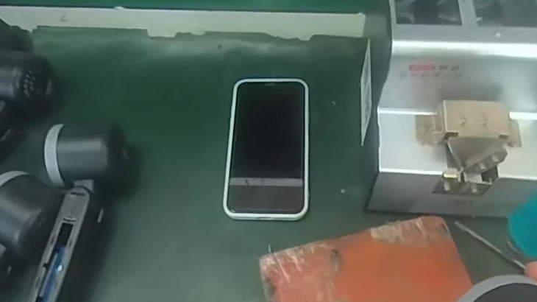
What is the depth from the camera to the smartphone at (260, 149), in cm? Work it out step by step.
Edge pixels: (266, 78), (265, 219)
Actual size parallel to the image plane ≈ 13.0 cm
Size in the image = sqrt((266 - 265)^2 + (219 - 78)^2) = 141 px
Focal length ≈ 460 px
Distance = focal length * actual size / size in the image = 460 * 13.0 / 141 = 42.4 cm
